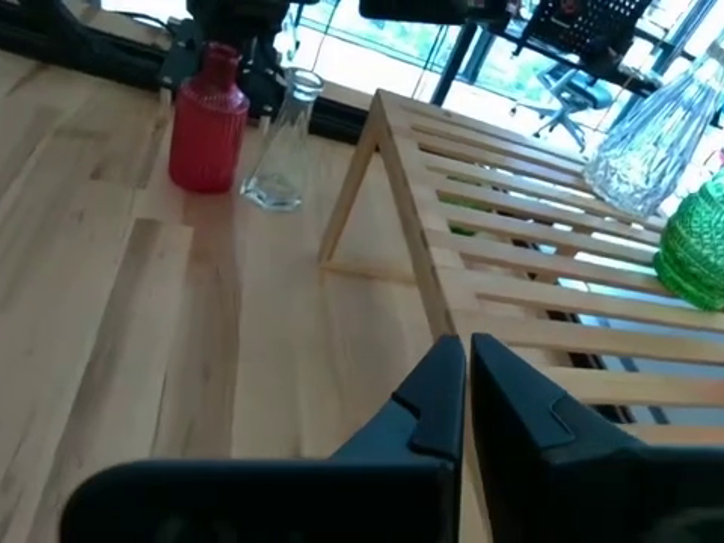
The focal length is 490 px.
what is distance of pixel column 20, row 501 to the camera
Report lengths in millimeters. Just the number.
258
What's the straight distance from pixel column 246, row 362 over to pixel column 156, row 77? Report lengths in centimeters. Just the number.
37.9
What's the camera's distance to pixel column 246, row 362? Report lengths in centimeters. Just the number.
35.6
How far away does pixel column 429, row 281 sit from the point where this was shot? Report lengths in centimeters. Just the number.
22.4
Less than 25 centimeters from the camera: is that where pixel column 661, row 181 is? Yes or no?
No.
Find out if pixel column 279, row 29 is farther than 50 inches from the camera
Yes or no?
No.
